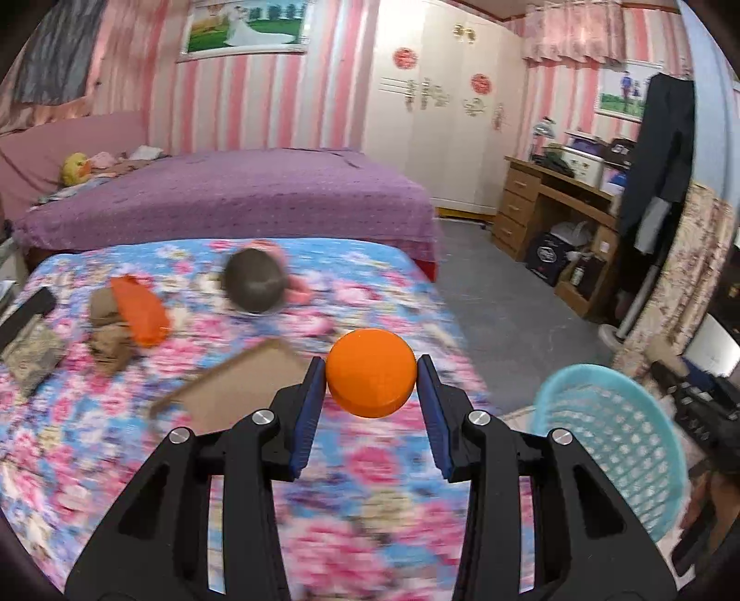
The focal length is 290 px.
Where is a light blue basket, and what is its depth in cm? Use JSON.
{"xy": [579, 389], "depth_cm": 27.7}
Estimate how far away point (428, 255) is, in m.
1.10
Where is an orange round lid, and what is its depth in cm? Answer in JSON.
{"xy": [371, 366], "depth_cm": 11.4}
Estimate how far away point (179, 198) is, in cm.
80.4
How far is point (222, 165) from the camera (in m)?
1.26
